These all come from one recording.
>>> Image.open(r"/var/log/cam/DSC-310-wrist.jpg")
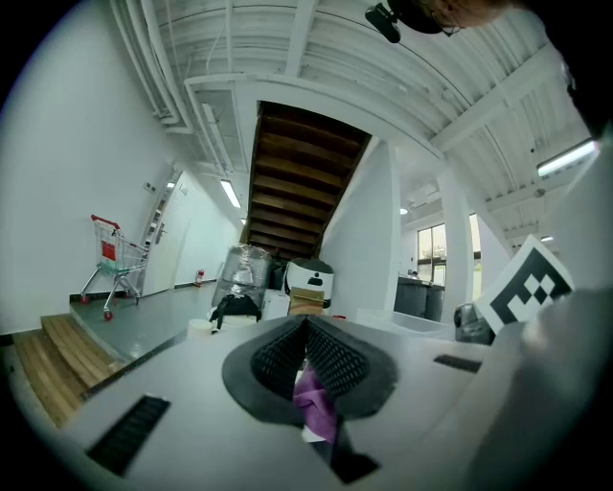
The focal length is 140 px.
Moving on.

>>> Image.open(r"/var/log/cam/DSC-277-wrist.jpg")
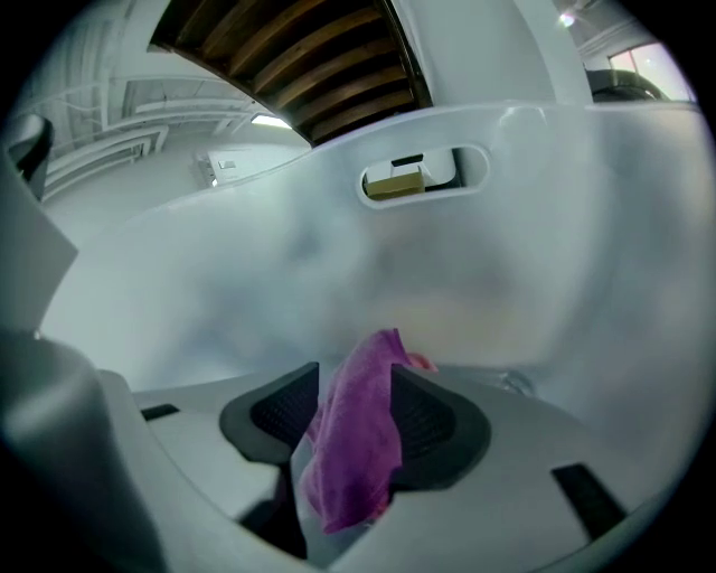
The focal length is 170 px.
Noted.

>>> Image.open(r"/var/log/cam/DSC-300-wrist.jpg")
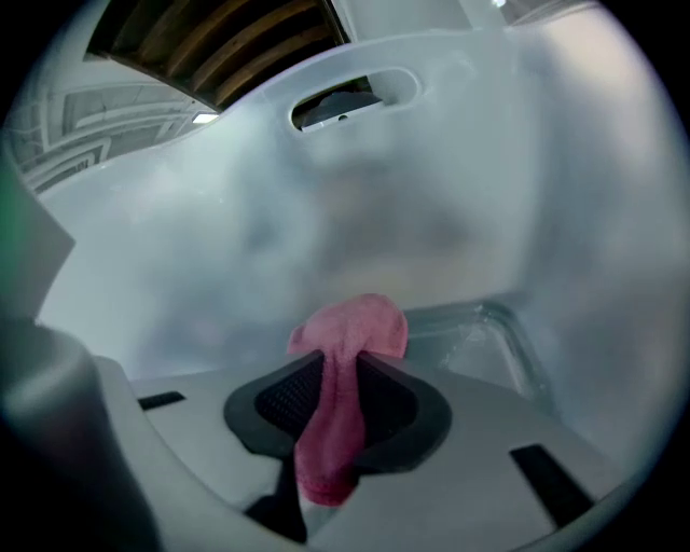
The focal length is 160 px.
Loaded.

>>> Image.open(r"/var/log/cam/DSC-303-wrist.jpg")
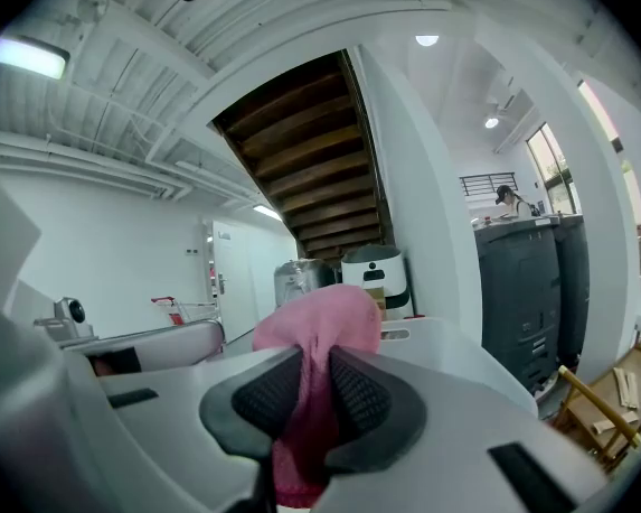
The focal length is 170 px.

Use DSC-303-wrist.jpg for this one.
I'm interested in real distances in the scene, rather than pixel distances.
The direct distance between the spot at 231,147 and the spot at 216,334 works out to 6 feet.
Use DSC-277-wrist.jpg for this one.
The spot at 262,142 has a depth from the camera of 8 feet.
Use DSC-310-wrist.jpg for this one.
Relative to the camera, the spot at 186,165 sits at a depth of 6 feet.
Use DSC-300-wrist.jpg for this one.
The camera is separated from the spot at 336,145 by 2 feet.
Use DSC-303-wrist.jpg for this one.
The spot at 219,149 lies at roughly 5 feet from the camera.
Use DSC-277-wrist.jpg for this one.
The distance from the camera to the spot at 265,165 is 8 feet.
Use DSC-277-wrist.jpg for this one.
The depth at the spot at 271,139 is 8 feet.
